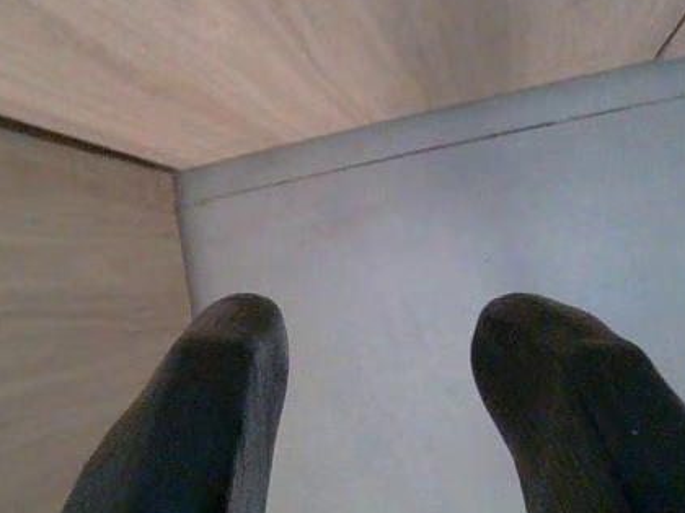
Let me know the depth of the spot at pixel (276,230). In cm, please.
Approximately 74.5 centimeters.
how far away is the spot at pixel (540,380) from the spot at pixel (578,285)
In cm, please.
Approximately 63.3 centimeters.
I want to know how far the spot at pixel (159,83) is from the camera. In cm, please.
Approximately 45.9 centimeters.
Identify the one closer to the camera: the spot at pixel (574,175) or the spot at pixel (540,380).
The spot at pixel (540,380).
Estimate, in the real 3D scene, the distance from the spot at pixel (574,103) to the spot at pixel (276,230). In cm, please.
Approximately 34.0 centimeters.
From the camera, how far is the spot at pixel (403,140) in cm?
Approximately 70.5 centimeters.
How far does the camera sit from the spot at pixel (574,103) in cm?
Approximately 66.4 centimeters.
